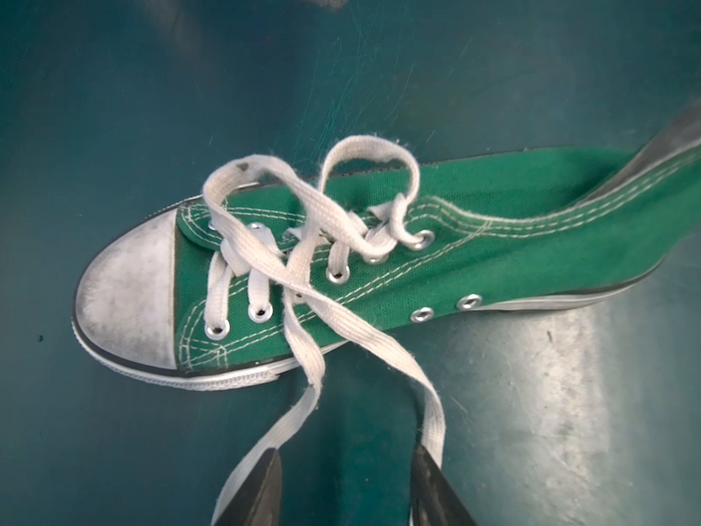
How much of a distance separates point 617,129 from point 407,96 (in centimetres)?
11.2

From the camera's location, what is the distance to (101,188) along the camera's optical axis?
184mm

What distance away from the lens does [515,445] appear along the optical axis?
12.9 centimetres

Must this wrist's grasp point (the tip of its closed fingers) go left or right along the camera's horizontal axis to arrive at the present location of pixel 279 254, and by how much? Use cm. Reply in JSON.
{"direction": "left", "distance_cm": 2.5}

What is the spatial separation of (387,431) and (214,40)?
0.25 m

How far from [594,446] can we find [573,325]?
0.161ft

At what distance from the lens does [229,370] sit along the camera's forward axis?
120 millimetres

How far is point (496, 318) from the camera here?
144mm

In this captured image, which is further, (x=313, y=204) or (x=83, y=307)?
(x=83, y=307)

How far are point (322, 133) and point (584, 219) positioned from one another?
136 millimetres

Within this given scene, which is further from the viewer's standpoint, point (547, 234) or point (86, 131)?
point (86, 131)

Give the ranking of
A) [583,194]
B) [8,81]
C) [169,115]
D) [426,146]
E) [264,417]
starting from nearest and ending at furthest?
[583,194]
[264,417]
[426,146]
[169,115]
[8,81]

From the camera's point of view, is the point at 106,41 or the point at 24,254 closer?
the point at 24,254

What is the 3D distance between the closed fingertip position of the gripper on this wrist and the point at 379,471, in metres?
0.06

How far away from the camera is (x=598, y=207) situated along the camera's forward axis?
104 millimetres

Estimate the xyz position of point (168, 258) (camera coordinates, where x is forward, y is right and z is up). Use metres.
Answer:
(0.125, -0.079, 0.001)

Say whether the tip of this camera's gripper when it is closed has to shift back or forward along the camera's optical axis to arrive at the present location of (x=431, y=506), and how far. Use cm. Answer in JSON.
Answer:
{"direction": "back", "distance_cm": 2.6}

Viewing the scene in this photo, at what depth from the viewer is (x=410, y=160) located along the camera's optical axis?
109 mm

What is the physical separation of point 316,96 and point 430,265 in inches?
5.28

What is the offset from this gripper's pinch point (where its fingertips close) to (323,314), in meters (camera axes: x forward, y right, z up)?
(0.018, -0.007, 0.039)

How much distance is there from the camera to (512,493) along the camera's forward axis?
0.409 feet

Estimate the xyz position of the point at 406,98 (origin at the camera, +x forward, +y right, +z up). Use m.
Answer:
(0.181, 0.033, 0.090)

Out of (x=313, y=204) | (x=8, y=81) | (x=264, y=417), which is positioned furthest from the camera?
(x=8, y=81)

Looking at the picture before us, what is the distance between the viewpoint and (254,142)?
18.2 centimetres

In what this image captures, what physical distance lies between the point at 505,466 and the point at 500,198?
10.9 centimetres

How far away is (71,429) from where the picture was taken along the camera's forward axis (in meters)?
0.15

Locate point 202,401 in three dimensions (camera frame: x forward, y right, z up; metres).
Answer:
(0.145, -0.076, -0.067)
